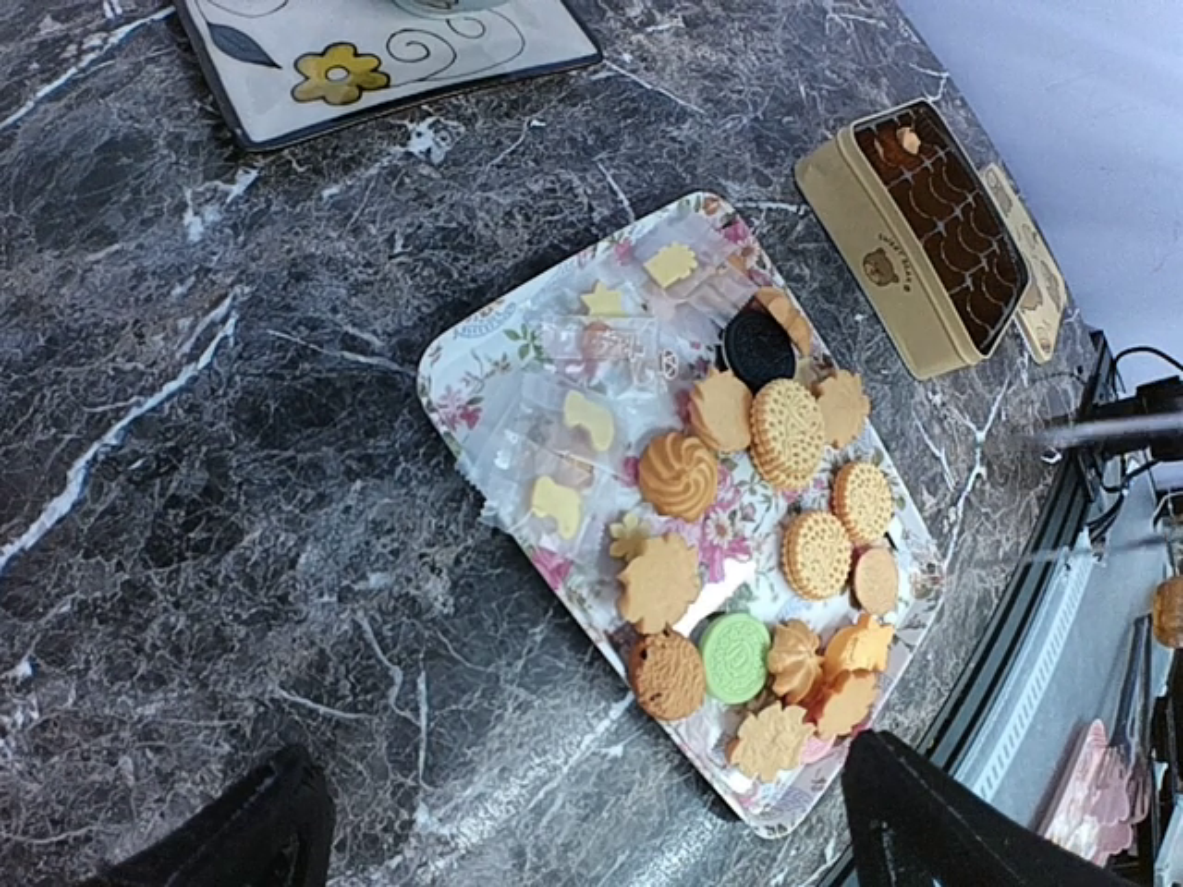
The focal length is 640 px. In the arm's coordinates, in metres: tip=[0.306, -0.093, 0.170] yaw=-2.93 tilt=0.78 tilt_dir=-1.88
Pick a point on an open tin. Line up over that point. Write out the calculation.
Open tin: pixel (869, 250)
Spot straight below the gripper: (408, 674)
Gap right in the picture: about 0.270 m
Gap up in the picture: about 0.240 m
Picture right, in the arm's axes = (cos(yaw), sin(yaw)) = (cos(-2.93), sin(-2.93)) = (-0.978, -0.210)
Picture up, in the arm's axes = (-sin(yaw), cos(yaw)) = (0.210, -0.978)
Move = gap right * picture right + gap up * picture up = 0.270 * (-0.978, -0.210) + 0.240 * (0.210, -0.978) = (-0.214, -0.291) m
New position = tip + move = (0.306, -0.093) + (-0.214, -0.291) = (0.092, -0.384) m
Length of the move = sqrt((-0.214)^2 + (-0.291)^2) = 0.361 m
Lined up to begin with (within 0.02 m)? 0.361 >= 0.02, so no
